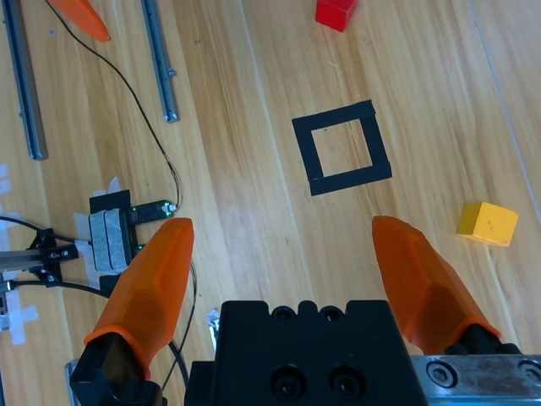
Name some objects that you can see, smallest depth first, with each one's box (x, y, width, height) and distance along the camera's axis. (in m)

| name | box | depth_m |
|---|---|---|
| yellow cube | [458, 202, 60, 44] | 0.358 |
| black electronic device | [89, 190, 87, 83] | 0.409 |
| black tape square | [292, 101, 100, 95] | 0.417 |
| metal rail | [141, 0, 38, 123] | 0.426 |
| metal rail | [2, 0, 46, 161] | 0.437 |

